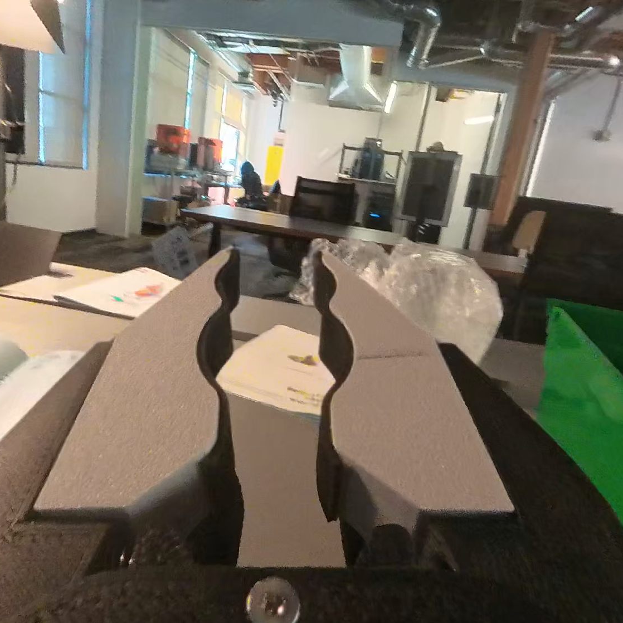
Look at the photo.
Are the camera and point 188,363 separated by more than 1.4 inches?
yes
Are the camera and point 305,5 separated by more than 100 inches?
yes
Are the camera and point 151,25 separated by more than 100 inches?
yes
Are the camera and point 349,258 separated by more than 10 inches?
yes
Are the camera and point 259,230 separated by more than 50 inches?
yes
Are the camera and point 505,422 separated by more than 7 inches?
no
Less than 37 inches from the camera: is that where point 442,295 is?
yes
